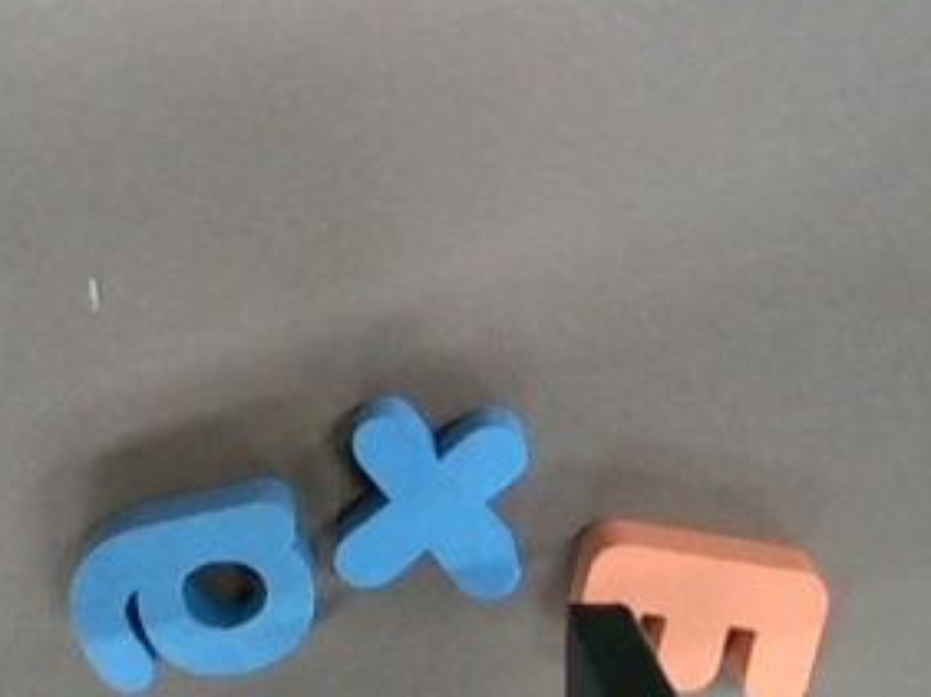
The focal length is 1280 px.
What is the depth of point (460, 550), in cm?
16.5
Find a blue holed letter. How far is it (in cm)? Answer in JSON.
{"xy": [150, 606], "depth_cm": 16.8}
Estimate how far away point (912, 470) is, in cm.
16.8
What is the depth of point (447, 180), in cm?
16.3
